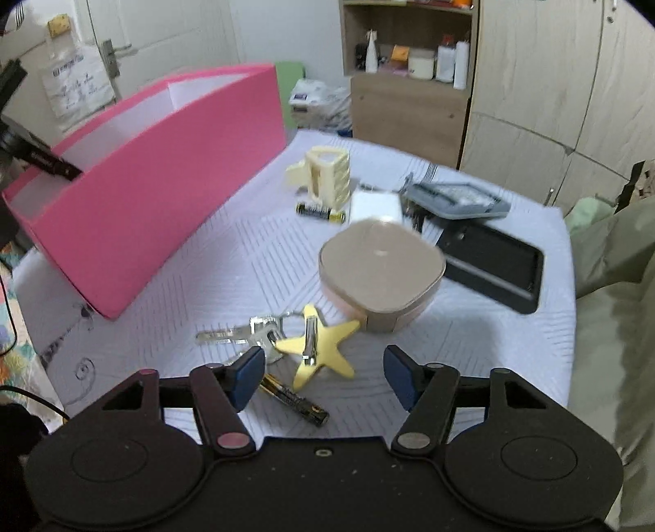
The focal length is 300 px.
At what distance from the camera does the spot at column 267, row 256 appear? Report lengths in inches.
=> 9.4 inches
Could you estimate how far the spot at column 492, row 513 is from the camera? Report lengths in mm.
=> 33 millimetres
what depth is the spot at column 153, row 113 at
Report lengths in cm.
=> 34.5 centimetres
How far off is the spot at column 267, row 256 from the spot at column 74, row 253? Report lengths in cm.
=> 15.0 centimetres
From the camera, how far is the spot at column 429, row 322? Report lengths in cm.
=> 19.2 centimetres
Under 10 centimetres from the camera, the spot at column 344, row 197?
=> no
